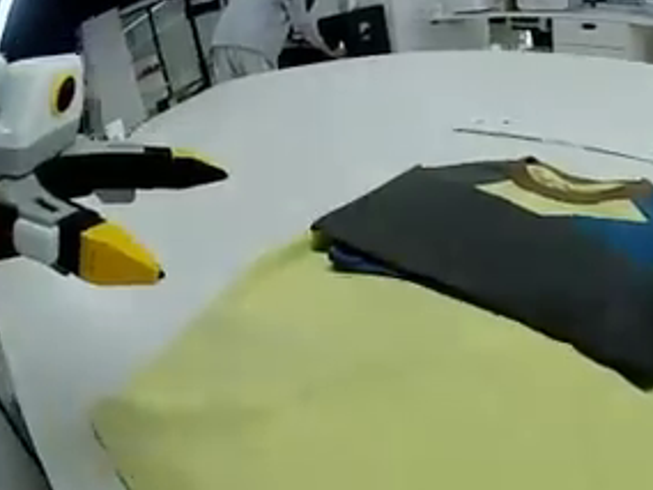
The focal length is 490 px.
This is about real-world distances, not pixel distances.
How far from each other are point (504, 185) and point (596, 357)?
229mm

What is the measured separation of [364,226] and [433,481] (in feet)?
0.76

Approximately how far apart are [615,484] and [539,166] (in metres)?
0.33

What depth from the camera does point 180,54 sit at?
631.1 cm

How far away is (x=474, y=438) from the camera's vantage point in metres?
0.20

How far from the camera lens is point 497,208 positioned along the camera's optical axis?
1.222 ft

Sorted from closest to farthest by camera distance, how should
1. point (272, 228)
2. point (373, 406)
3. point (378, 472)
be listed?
point (378, 472) < point (373, 406) < point (272, 228)

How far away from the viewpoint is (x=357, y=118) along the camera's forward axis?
75.2cm

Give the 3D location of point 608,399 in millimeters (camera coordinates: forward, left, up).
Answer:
(194, -133, -71)

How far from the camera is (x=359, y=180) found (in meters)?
0.52

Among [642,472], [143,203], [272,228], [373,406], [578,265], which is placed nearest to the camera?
[642,472]

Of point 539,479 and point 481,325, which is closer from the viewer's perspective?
point 539,479

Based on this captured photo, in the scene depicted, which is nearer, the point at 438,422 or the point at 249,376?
the point at 438,422

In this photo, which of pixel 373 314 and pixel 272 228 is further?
pixel 272 228

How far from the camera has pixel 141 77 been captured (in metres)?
6.21

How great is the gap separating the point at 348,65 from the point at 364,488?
124.4 centimetres

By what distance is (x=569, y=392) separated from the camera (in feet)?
0.67

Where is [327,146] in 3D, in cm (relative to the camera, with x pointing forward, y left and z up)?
(66.1, 0.4, 13.6)

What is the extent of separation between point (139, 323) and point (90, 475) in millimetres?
153

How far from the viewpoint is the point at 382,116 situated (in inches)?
28.63

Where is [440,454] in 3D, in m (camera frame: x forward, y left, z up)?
(0.204, -0.051, -0.096)

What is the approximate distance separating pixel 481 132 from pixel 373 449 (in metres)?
0.45

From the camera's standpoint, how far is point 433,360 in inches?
10.02
